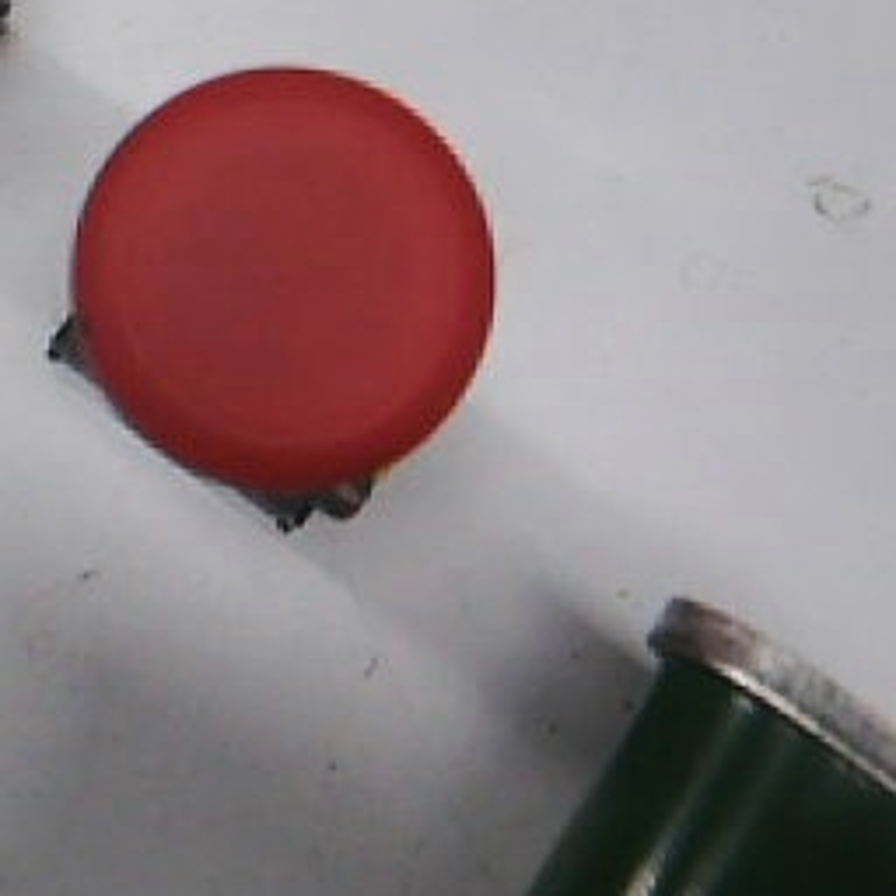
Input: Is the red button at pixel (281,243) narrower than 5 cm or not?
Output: yes
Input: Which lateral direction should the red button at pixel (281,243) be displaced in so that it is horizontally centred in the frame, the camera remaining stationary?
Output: right
